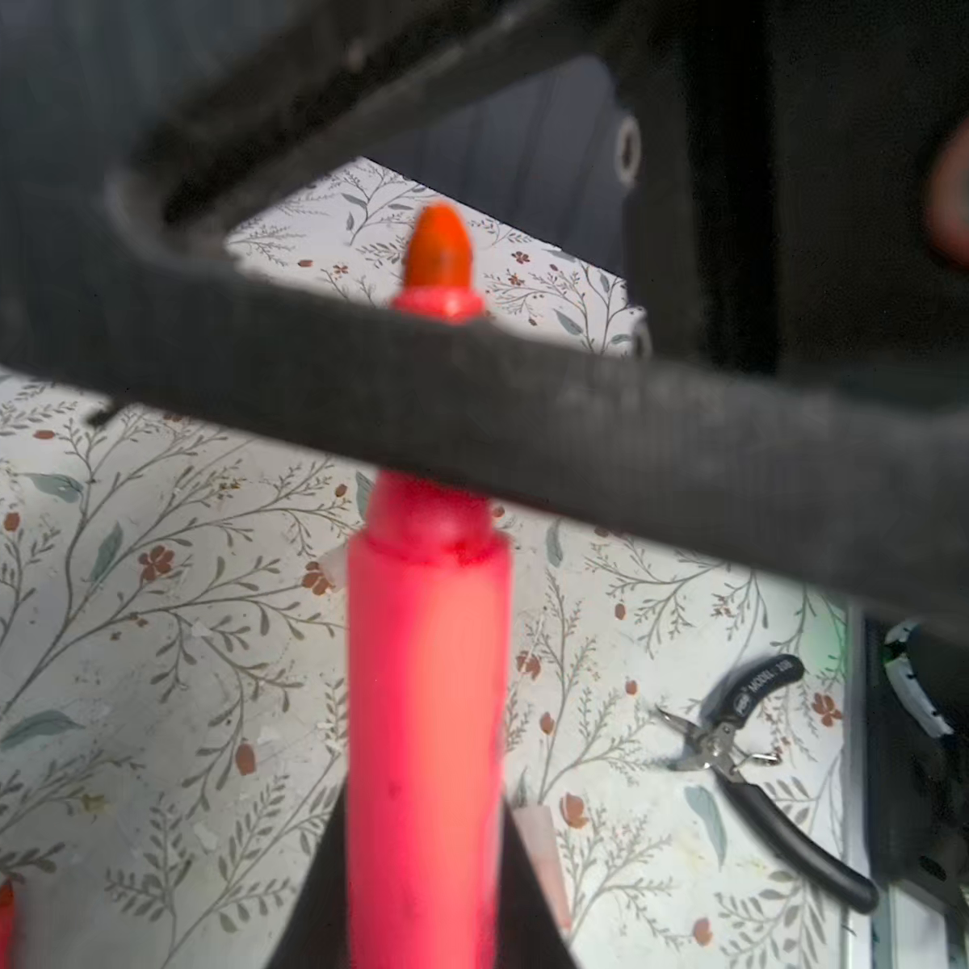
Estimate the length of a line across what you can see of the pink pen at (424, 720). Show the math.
Real size ≈ 1.6 cm
Endpoints: (349, 720), (502, 720)
Apparent size = 502 - 349 = 153 px
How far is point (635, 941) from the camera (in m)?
0.199
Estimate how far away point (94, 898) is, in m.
0.070
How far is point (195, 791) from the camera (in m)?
0.202
